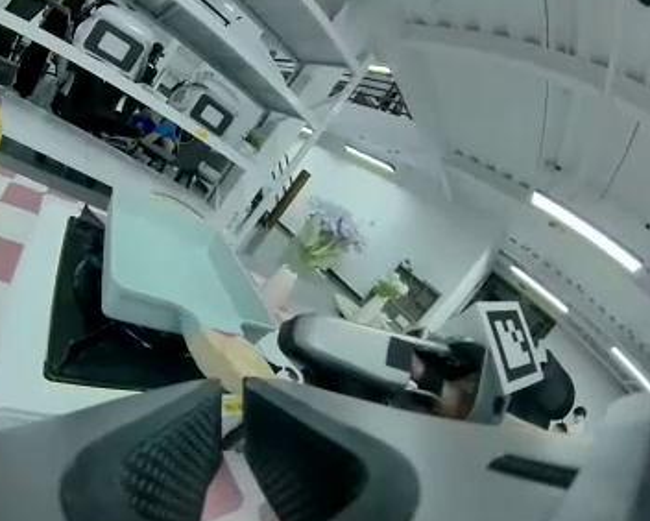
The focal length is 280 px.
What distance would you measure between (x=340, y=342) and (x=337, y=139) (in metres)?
6.169

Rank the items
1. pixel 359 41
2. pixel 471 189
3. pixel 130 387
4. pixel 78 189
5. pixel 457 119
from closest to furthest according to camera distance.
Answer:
pixel 130 387, pixel 78 189, pixel 359 41, pixel 457 119, pixel 471 189

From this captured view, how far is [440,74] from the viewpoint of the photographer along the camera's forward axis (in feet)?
8.302

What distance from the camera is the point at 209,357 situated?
0.157 meters

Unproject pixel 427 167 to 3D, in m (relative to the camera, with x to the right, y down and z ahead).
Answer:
(1.759, -1.515, 4.654)

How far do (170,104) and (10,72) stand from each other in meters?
1.284

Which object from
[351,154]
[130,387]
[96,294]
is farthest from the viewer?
[351,154]

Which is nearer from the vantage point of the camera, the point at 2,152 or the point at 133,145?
the point at 2,152

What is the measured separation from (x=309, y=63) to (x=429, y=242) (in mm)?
3707

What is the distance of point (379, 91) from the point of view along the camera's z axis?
185.44 inches

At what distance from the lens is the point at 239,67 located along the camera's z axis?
4.029ft

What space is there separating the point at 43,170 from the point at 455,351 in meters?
2.074

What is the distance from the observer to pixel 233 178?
1853 millimetres

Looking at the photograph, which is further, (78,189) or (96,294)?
(78,189)

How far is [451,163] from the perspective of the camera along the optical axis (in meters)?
3.726

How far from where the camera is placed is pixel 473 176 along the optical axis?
140.13 inches

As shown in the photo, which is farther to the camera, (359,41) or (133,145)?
(359,41)

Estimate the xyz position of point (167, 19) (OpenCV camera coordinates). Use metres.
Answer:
(-0.715, -1.258, 0.978)

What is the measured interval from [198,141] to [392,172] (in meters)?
4.210

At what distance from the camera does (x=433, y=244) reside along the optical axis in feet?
15.647

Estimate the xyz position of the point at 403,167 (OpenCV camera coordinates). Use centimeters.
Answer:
(148.8, -167.7, 513.3)

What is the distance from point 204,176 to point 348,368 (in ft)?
7.312

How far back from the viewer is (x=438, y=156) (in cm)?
369.9
